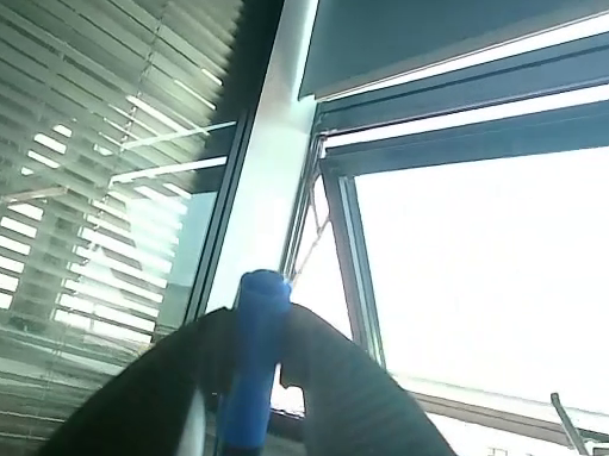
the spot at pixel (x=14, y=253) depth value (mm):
663
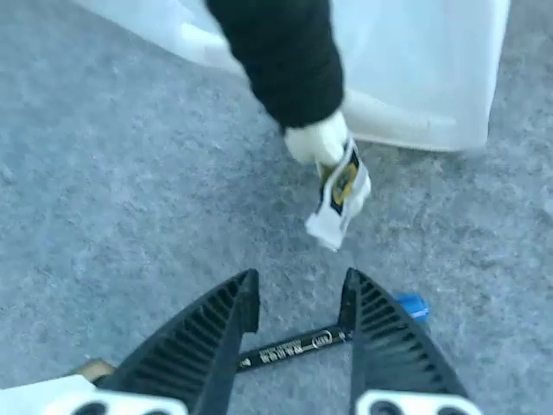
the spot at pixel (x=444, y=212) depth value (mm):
212
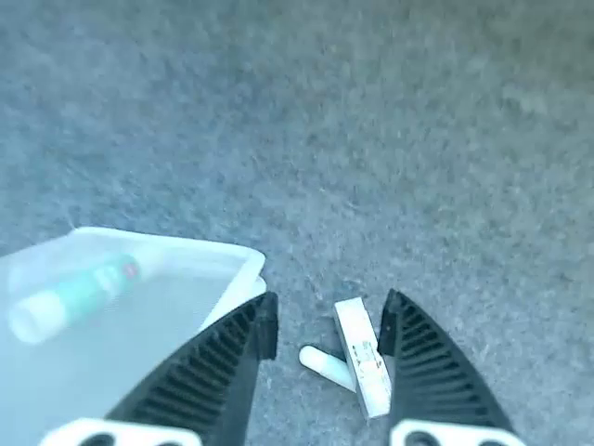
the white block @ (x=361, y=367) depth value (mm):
213
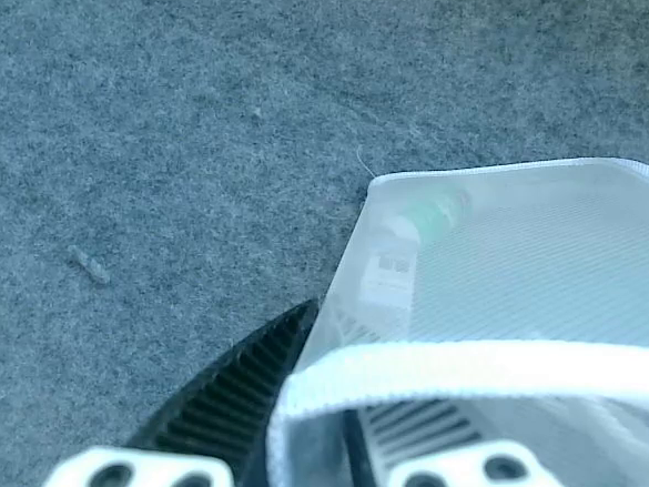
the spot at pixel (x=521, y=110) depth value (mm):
268
